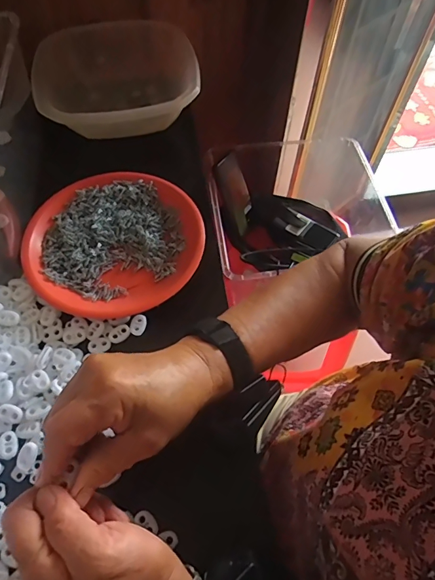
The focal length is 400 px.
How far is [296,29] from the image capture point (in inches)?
26.37

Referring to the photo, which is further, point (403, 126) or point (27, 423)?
point (403, 126)

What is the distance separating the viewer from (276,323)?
342 millimetres

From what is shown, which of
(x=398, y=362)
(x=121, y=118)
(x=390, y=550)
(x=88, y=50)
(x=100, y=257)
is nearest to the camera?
(x=390, y=550)

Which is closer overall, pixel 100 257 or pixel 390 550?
pixel 390 550

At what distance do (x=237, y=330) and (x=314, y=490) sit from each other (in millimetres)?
129

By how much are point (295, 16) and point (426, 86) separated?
1548 mm

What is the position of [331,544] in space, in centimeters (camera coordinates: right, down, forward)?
(7.1, 16.0, 25.3)

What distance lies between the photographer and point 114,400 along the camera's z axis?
24.4cm

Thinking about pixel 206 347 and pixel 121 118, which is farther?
pixel 121 118

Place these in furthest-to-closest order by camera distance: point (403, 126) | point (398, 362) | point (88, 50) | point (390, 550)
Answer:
1. point (403, 126)
2. point (88, 50)
3. point (398, 362)
4. point (390, 550)

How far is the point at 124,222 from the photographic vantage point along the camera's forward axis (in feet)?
1.540

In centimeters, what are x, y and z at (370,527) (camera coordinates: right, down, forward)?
(8.9, 13.8, 23.4)

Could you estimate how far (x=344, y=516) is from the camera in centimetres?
24.9

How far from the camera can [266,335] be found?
1.099 feet

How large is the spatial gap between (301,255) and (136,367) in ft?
1.634

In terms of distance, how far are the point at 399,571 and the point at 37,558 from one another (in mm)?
195

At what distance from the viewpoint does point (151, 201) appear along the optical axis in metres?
0.486

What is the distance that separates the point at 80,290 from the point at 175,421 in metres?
0.222

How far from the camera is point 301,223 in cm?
78.2

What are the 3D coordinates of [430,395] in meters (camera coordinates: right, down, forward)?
(0.126, 0.062, 0.238)

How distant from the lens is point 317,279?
36.7 cm

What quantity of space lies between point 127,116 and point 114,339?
28.7cm
